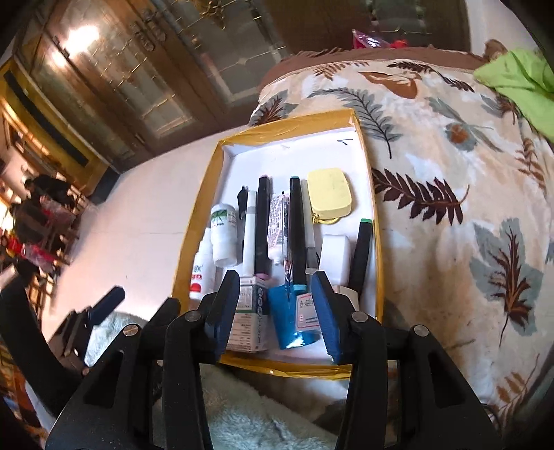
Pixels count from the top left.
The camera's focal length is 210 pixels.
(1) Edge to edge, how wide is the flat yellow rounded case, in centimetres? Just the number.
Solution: 4.7
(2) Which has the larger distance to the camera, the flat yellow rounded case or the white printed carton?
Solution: flat yellow rounded case
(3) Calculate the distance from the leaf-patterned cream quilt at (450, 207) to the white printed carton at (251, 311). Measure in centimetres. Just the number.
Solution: 24.4
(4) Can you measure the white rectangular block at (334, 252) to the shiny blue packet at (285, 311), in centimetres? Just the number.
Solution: 7.2
